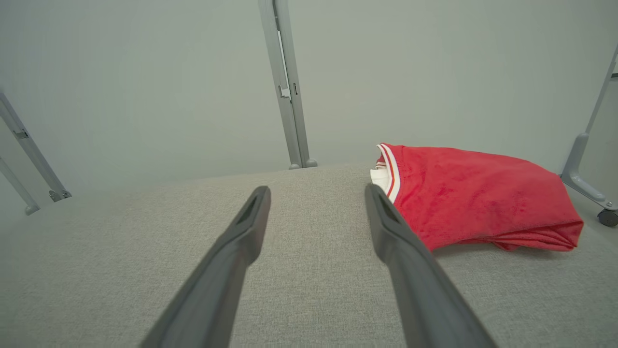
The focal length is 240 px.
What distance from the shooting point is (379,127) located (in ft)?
2.492

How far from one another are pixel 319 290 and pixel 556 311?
0.696 ft

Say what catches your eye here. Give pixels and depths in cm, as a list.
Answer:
- metal frame leg (573, 159): 77.8 cm

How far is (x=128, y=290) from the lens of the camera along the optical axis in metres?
0.267

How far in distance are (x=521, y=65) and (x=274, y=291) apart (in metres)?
0.884

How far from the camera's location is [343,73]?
0.689 metres

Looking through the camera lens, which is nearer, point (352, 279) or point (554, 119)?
point (352, 279)

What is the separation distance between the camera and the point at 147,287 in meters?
0.269

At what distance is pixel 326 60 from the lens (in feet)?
2.213

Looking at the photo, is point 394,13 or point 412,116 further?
point 412,116

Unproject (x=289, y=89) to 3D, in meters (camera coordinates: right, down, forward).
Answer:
(-0.060, -0.251, 0.713)

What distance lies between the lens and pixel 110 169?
85.2 cm

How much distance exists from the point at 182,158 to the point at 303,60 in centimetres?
52.3

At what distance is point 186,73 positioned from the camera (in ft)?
2.270

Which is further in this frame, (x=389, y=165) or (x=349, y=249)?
(x=389, y=165)

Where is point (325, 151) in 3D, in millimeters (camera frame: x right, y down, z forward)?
(54, -71, 806)

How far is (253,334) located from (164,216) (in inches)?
10.78

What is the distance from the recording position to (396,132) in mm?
765
